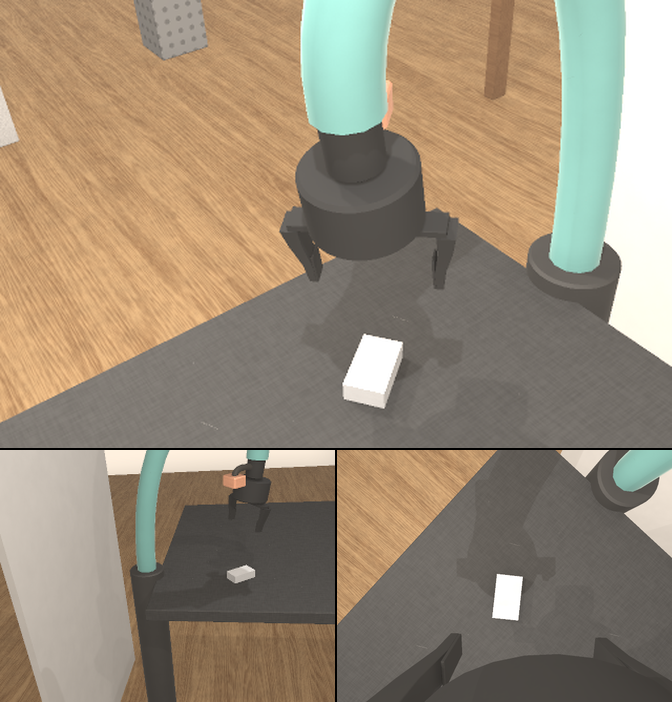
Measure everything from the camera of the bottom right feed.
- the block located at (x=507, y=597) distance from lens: 22 cm
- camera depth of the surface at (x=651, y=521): 56 cm
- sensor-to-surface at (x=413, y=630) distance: 23 cm
